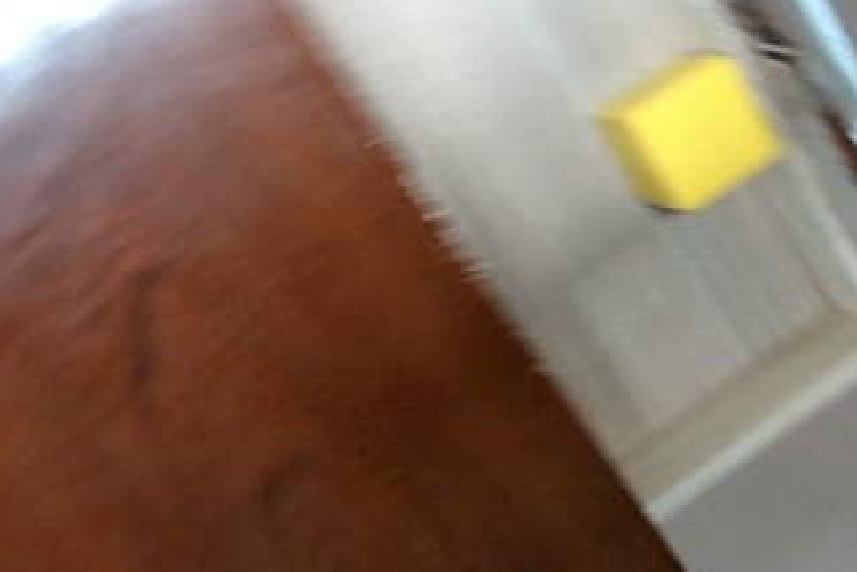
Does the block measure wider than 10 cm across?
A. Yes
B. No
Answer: B
